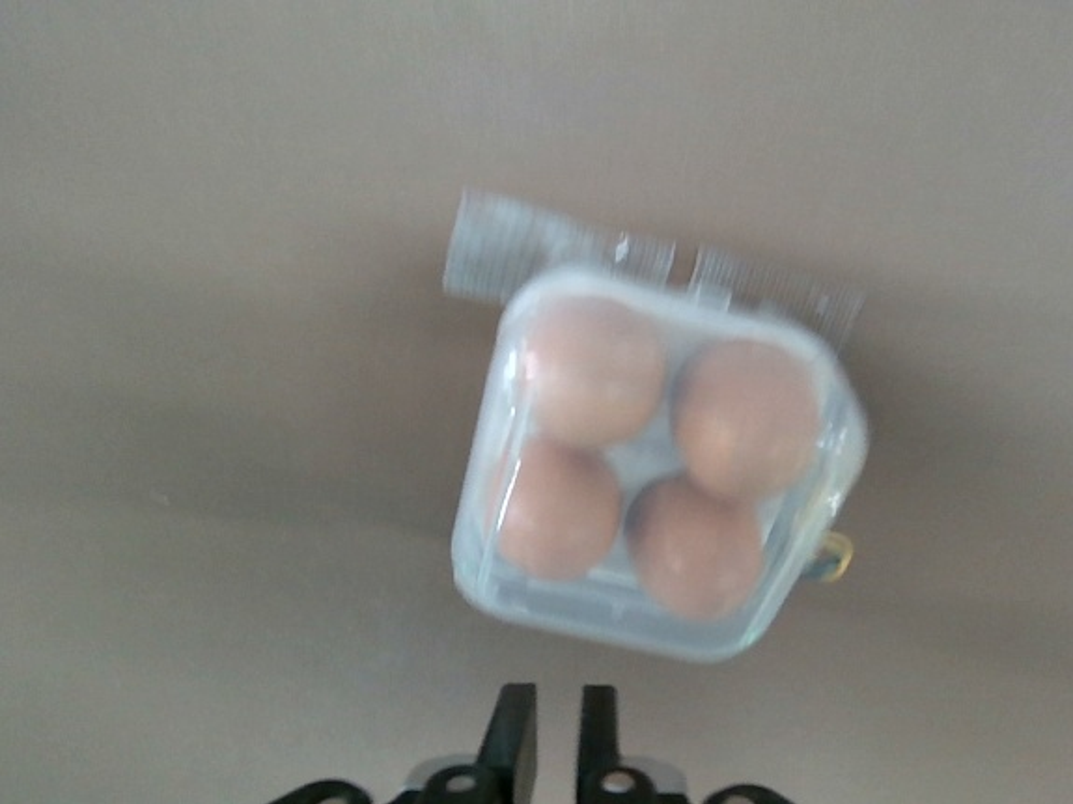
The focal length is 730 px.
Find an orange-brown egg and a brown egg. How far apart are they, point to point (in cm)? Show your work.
Orange-brown egg: at (594, 364), depth ≈ 19.8 cm
Brown egg: at (743, 411), depth ≈ 19.8 cm
Gap across the image ≈ 4.3 cm
Depth gap = 19.8 - 19.8 = 0.0 cm
Total distance = √(gap across the image² + depth gap²) = √(4.3² + 0.0²) = 4.3 cm
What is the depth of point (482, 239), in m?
0.225
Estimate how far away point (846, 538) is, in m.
0.276
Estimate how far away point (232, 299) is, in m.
0.231
